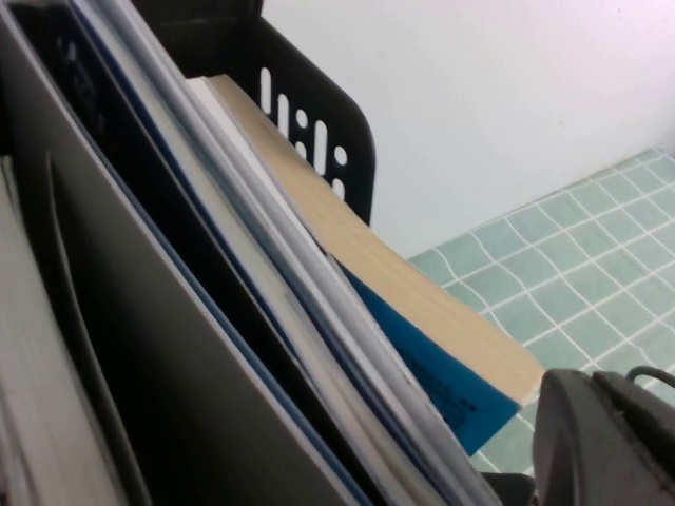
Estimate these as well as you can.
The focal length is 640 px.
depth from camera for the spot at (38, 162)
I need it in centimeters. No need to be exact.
18 cm

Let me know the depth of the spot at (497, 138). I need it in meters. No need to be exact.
0.59 m

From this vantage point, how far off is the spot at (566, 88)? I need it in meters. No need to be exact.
0.60 m

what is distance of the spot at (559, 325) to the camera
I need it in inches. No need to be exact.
23 in

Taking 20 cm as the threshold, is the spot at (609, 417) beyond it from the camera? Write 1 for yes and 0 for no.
0

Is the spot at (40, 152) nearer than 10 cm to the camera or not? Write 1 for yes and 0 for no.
0

